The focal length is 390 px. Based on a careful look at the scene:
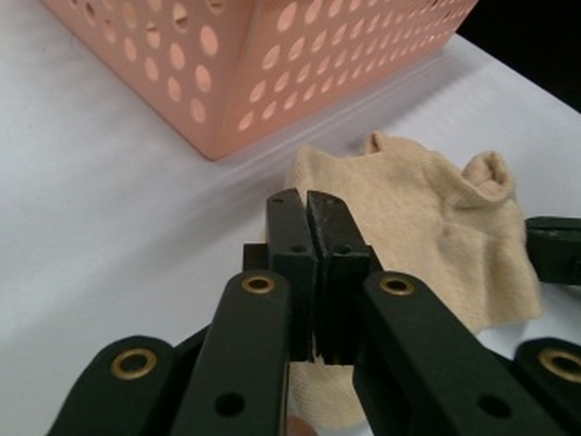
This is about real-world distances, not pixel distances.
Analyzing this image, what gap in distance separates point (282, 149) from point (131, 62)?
0.261ft

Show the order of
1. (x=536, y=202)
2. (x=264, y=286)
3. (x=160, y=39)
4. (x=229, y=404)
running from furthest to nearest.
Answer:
(x=536, y=202), (x=160, y=39), (x=264, y=286), (x=229, y=404)

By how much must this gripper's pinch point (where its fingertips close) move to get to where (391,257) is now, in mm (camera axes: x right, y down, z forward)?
(36, 9, 42)

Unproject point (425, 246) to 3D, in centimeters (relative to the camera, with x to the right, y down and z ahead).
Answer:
(5.6, 1.2, 16.7)

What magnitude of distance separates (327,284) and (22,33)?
0.20 m

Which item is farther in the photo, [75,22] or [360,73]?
[360,73]

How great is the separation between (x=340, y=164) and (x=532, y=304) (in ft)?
0.31

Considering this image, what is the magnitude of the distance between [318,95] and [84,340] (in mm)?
154

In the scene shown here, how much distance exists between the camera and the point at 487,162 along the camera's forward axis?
199 millimetres

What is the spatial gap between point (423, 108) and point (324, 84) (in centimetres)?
9.8

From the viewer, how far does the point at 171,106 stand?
0.17 metres

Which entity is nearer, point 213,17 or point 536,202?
point 213,17

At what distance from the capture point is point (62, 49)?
18.5 centimetres

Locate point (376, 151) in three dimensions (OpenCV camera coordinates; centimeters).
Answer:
(4.3, -3.3, 20.1)

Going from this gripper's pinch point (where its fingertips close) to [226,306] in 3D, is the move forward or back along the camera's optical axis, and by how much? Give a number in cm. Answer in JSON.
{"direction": "back", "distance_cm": 4.7}

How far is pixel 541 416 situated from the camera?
0.05 m

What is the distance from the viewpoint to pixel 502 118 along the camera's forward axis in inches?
11.82

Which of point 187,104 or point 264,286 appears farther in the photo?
point 187,104

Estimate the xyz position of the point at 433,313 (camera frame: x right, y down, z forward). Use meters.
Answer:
(0.023, 0.016, 0.066)

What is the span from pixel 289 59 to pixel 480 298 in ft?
0.40

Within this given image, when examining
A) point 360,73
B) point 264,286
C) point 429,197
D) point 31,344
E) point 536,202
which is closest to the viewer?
point 264,286

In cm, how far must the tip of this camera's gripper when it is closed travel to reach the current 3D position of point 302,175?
5.6

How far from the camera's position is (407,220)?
170 millimetres

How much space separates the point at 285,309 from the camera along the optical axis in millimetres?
65

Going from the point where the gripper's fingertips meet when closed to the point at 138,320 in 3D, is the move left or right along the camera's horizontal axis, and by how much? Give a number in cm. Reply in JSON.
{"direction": "left", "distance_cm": 4.9}

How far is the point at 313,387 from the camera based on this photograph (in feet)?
0.35

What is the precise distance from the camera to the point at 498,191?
183mm
